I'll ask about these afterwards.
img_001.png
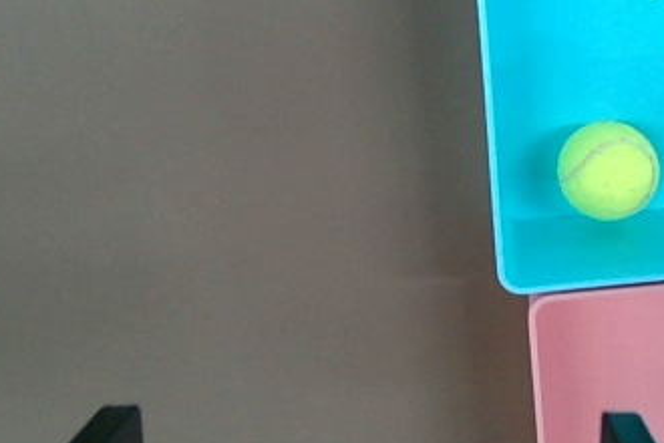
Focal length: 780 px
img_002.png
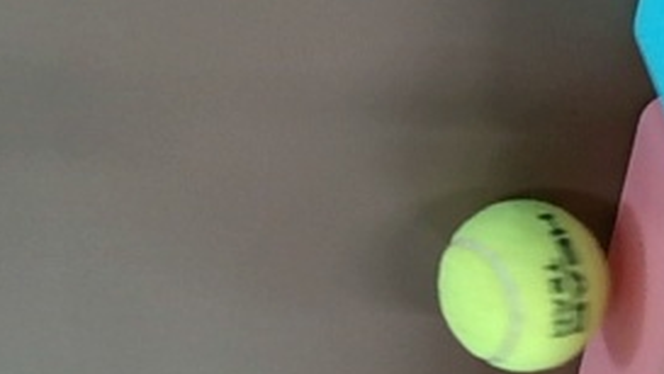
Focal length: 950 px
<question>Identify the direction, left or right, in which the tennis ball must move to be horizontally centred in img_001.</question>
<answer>Left.</answer>
